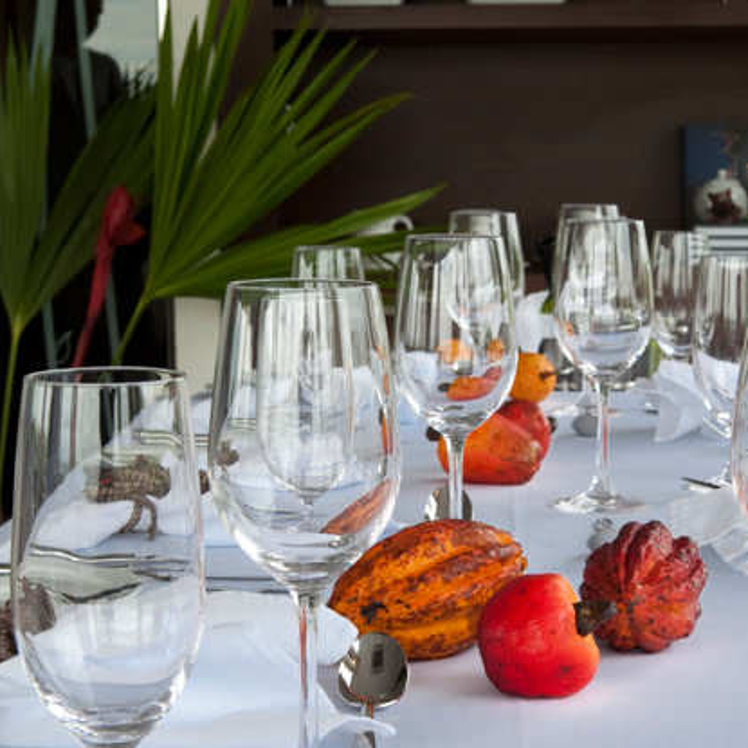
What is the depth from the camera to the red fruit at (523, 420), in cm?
132.0
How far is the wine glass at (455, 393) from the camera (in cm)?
98.1
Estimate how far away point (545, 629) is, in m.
0.748
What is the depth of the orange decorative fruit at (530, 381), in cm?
160.1
